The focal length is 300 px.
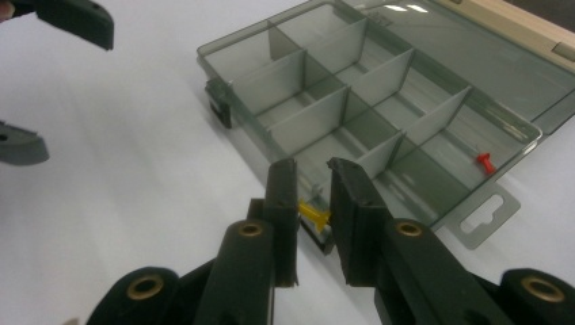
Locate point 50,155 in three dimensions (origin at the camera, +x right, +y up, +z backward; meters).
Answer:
(-0.179, 0.006, -0.222)

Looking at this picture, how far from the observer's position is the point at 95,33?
0.166 metres

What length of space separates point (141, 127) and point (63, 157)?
0.060 meters

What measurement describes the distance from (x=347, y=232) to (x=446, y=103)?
0.145 m

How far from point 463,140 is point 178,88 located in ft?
0.760

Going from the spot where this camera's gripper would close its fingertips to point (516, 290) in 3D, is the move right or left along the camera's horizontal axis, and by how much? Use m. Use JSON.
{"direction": "right", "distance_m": 0.033}

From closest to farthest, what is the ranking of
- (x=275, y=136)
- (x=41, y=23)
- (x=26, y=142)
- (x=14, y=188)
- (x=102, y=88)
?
(x=26, y=142) < (x=275, y=136) < (x=14, y=188) < (x=102, y=88) < (x=41, y=23)

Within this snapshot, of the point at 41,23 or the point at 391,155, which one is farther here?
the point at 41,23

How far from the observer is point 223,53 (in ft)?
0.753

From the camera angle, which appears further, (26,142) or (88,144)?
(88,144)

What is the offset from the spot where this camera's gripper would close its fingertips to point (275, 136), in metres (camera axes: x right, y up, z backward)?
(-0.016, 0.023, -0.070)

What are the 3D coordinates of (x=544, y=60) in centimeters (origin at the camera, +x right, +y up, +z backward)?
(22.4, 8.9, -25.5)

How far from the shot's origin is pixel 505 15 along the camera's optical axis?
1.093 ft

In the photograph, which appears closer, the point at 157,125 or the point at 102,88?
the point at 157,125

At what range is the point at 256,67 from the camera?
260 mm

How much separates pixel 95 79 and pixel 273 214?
0.898ft

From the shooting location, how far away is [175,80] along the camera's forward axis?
262 millimetres

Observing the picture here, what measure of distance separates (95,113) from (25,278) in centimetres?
13.0

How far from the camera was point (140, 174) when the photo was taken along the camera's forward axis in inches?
8.29

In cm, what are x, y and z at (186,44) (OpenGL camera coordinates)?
(-9.9, 11.7, -28.9)

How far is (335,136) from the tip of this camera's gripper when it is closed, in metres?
0.115

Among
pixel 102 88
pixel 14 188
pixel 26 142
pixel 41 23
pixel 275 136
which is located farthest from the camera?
pixel 41 23

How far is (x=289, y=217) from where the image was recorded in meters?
0.070

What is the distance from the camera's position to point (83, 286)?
0.171m

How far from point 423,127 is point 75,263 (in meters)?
0.232

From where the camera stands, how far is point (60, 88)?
260mm

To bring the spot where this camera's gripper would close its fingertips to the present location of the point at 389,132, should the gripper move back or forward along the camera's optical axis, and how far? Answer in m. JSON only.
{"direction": "forward", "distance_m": 0.067}
